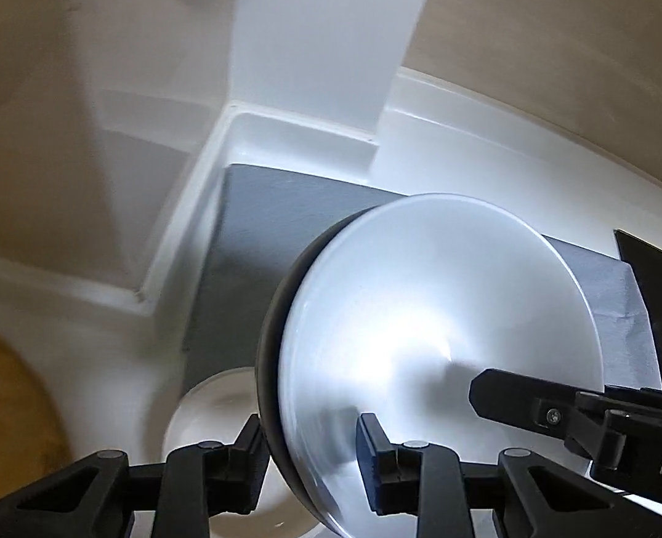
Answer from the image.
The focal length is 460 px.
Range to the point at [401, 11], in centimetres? Along the camera's viewing axis, the point at [401, 11] is 33.6 cm out.
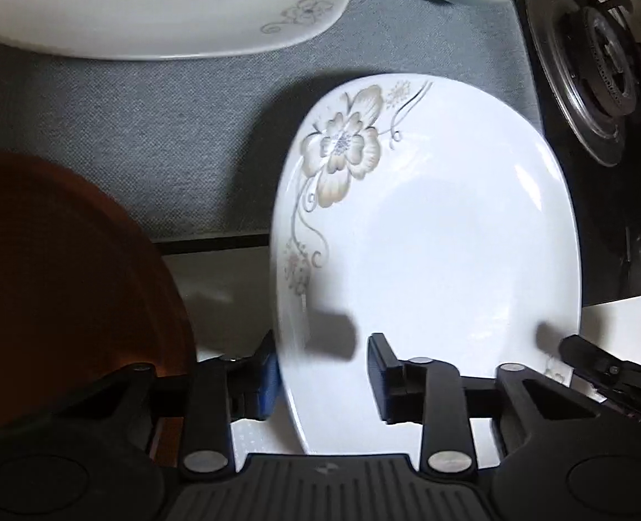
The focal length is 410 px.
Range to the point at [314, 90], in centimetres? Along the camera's viewing axis, the point at [314, 90] is 16.8 cm out.
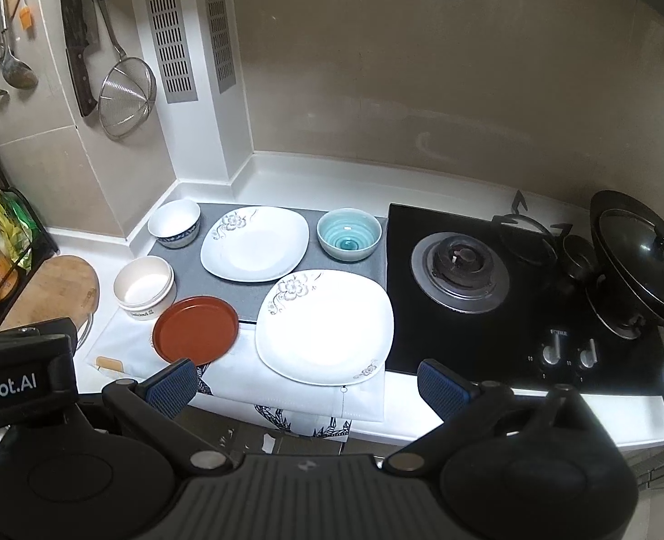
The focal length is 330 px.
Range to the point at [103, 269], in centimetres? Along the camera's viewing axis, the point at [103, 269] is 63.3 cm out.
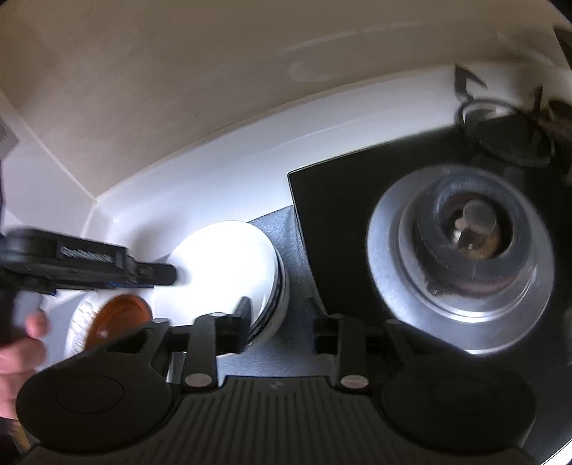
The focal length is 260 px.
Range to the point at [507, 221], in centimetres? Along the camera's viewing axis, the point at [507, 221] is 17.0 cm out.
